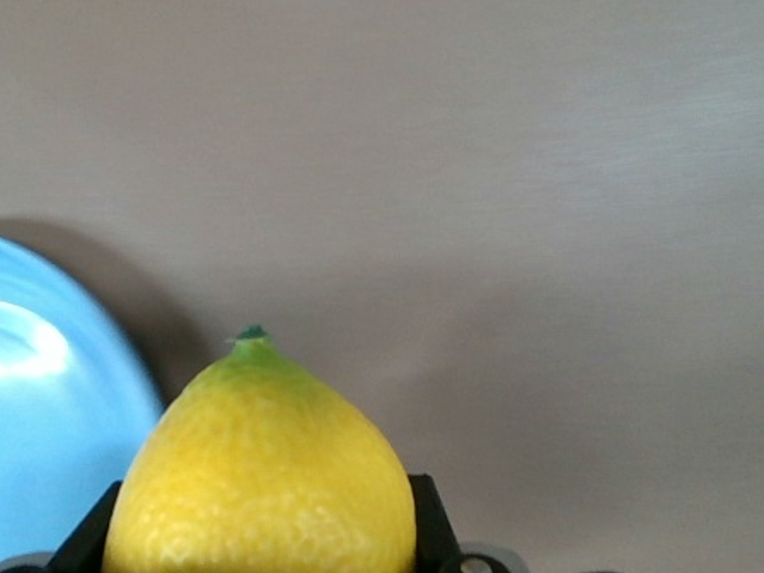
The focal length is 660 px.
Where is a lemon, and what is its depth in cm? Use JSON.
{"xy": [263, 538], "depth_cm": 11.0}
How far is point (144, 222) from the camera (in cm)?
24.8
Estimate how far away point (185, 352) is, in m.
0.246
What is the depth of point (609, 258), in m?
0.214
